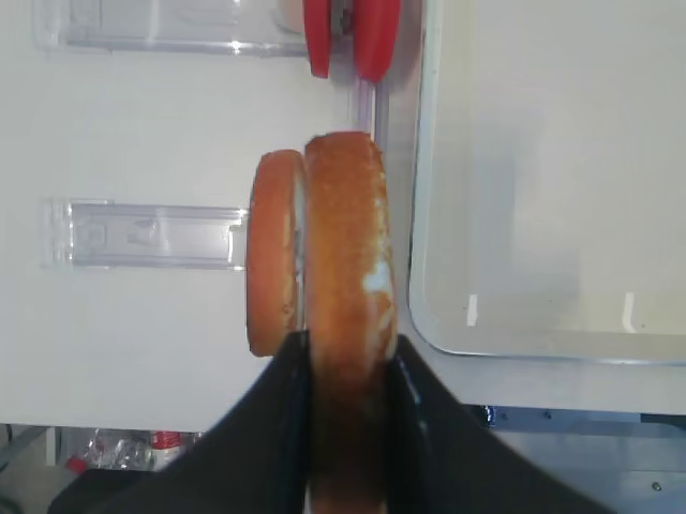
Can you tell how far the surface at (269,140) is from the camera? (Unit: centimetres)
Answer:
28.6
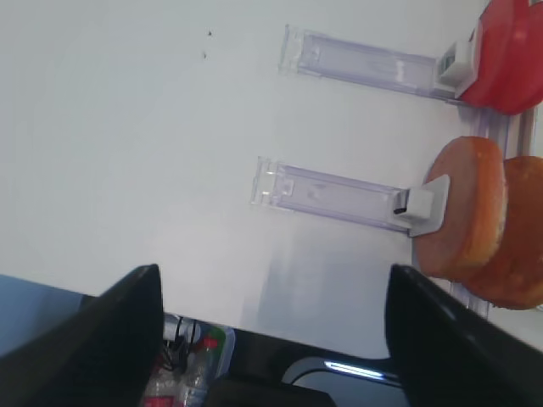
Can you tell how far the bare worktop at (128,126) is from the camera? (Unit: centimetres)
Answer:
33.1
